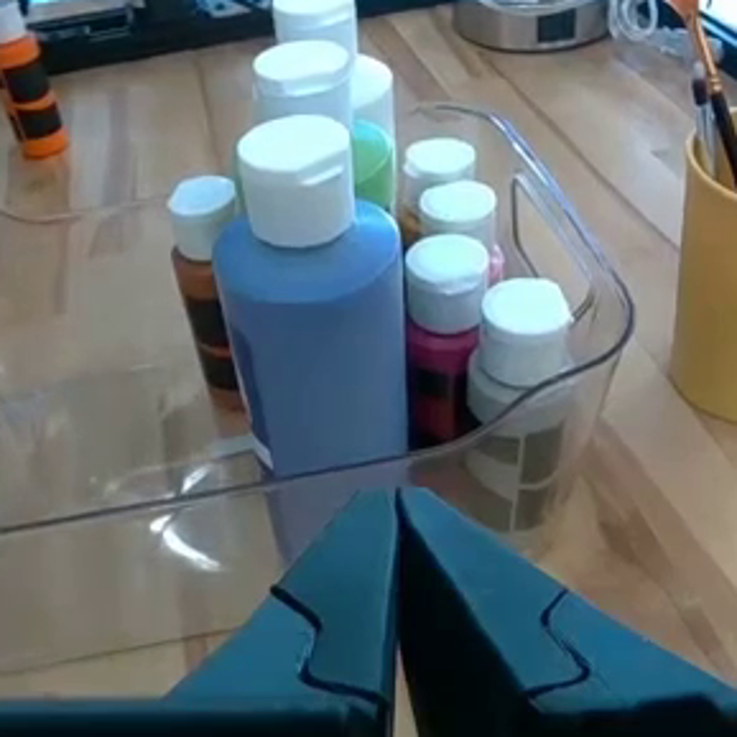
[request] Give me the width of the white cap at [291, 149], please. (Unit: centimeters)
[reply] Around 2.6 centimeters, I'd say.
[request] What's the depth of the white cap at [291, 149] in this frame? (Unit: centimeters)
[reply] The depth is 19.4 centimeters.
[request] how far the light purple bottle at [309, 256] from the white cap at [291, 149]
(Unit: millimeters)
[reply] Just about 26 millimeters.
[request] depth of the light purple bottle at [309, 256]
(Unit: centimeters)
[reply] Estimated at 20.6 centimeters.
